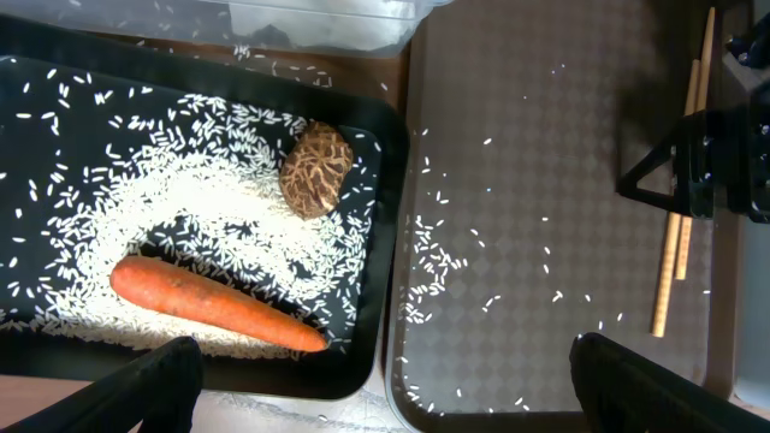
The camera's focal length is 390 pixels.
Question: How wide is the orange carrot, for grasping purposes?
A. 0.049 metres B. 0.024 metres
Answer: B.

Question: Report the longest visible dimension of the orange carrot.
A. 0.126 metres B. 0.076 metres
Answer: A.

Question: How far are the orange carrot at 150,283 and the black tray at 327,374 from each other?
A. 0.125 metres B. 0.077 metres
Answer: A.

